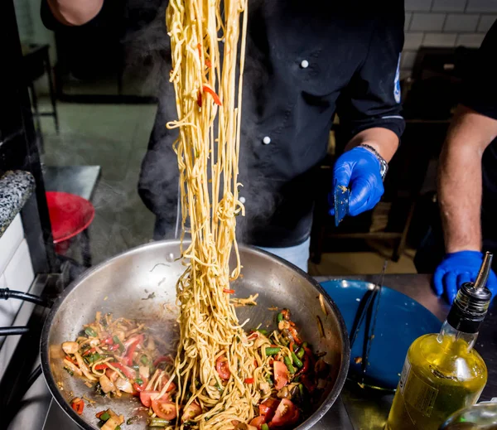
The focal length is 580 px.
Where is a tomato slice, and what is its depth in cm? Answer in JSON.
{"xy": [280, 374], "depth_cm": 89.4}
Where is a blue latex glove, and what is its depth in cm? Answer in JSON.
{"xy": [358, 180], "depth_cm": 104.0}
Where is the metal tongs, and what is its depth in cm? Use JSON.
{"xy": [369, 318], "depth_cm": 98.8}
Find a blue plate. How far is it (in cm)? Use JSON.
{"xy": [387, 330], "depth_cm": 98.0}
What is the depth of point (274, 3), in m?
1.083
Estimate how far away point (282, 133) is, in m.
1.181
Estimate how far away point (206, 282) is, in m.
0.872
